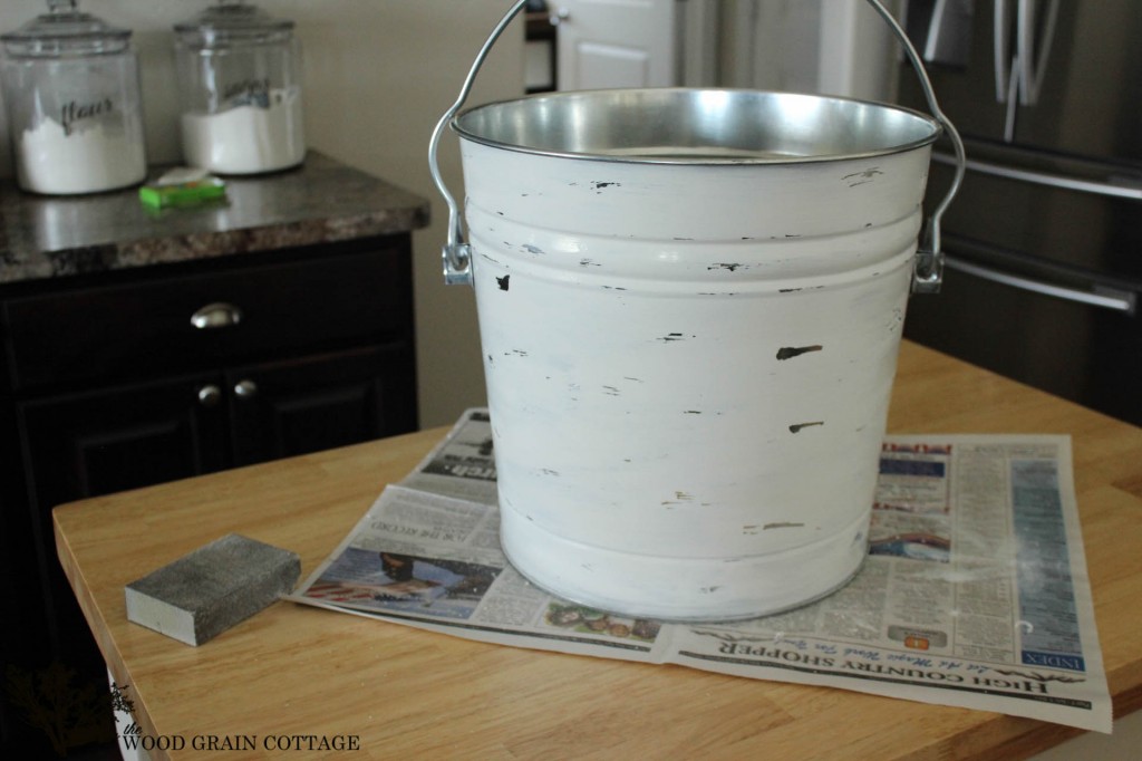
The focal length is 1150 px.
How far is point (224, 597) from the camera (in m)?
0.79
